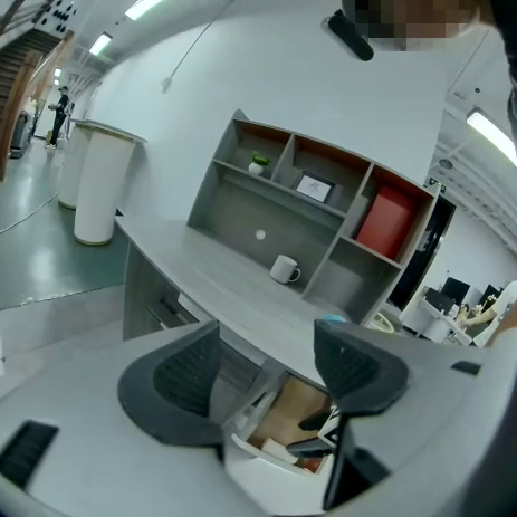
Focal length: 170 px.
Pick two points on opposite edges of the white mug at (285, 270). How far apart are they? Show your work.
Actual size ≈ 12.0 cm
Edges: (273, 264), (298, 277)
Size in the image = sqrt((298 - 273)^2 + (277 - 264)^2) = 28 px
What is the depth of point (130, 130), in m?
1.226
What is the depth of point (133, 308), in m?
0.627
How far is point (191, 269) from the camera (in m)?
0.460
